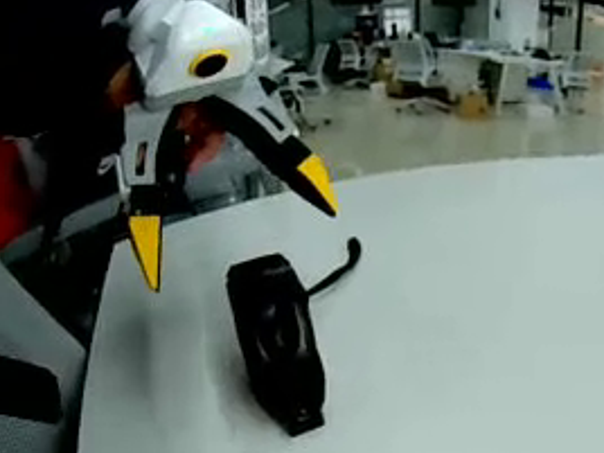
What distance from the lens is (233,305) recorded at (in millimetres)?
310

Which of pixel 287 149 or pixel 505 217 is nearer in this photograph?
pixel 287 149

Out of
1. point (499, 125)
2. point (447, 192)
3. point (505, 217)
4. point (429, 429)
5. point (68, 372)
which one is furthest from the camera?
point (499, 125)

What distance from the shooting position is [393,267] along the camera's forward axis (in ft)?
1.345

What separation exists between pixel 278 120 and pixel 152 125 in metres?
0.092

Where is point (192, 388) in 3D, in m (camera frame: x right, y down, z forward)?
(-0.079, 0.106, 0.312)

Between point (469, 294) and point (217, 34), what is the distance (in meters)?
0.272

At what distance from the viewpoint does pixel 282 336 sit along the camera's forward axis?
0.282 meters

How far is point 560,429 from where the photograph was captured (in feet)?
0.730

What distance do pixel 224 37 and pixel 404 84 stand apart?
180.09 inches

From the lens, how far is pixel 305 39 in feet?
17.982

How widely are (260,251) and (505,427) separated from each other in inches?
13.46

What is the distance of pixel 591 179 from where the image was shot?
57.1cm

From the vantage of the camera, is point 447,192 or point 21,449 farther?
point 447,192

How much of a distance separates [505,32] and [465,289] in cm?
589.1

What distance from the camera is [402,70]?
460.8cm

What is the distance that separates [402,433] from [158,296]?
29.3 cm

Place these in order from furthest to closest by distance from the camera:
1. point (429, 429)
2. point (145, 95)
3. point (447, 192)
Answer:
point (447, 192) → point (145, 95) → point (429, 429)

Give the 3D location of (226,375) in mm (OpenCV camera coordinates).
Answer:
(-55, 99, 318)

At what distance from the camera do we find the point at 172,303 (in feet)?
1.423

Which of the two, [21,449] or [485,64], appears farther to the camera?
[485,64]

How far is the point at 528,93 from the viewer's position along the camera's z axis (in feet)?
13.605

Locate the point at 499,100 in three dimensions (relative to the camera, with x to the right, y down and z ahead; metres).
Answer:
(1.656, -1.222, 3.966)
